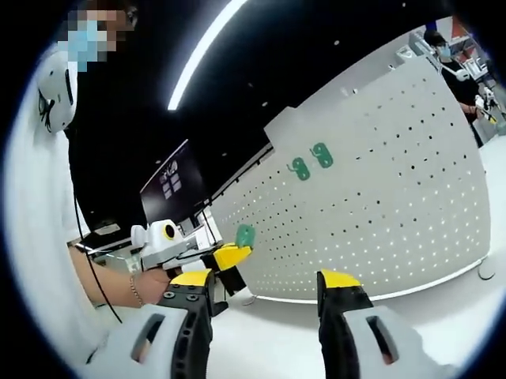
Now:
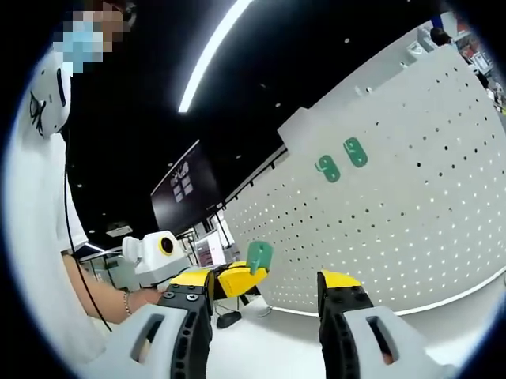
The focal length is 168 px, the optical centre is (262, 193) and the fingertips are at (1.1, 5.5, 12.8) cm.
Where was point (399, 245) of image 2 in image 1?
[376, 231]
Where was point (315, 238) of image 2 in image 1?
[293, 228]
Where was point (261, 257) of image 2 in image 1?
[246, 237]
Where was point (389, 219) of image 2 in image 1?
[365, 207]
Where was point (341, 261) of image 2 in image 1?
[317, 248]
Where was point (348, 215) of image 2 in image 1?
[326, 204]
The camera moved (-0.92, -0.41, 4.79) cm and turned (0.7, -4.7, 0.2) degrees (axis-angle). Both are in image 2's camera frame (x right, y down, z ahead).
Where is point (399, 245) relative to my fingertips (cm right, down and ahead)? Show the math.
Match in image 1: (376, 231)
Lens distortion: too large to triangulate
Depth ≈ 18.0 cm
Right of the camera ≈ 20.6 cm
Down from the camera ≈ 7.9 cm
From the fingertips = (right, down, depth) − fingertips = (20.6, 7.9, 18.0) − (1.1, 5.5, 12.8) = (19.5, 2.4, 5.2) cm
Would closing now pinch that exact spot? no
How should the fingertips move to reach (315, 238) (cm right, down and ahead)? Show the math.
Match in image 1: (293, 228)
Lens distortion: small
Without the rotation = (293, 228) rotated by (-0.7, 4.7, -0.2) degrees = (308, 231)
Shift in x = 308 − 315 = -7 px, too small to triangulate
Depth ≈ 29.7 cm
Right of the camera ≈ 10.0 cm
Down from the camera ≈ 8.5 cm
From the fingertips = (right, down, depth) − fingertips = (10.0, 8.5, 29.7) − (1.1, 5.5, 12.8) = (8.9, 3.0, 16.9) cm
Would closing now pinch that exact spot? no
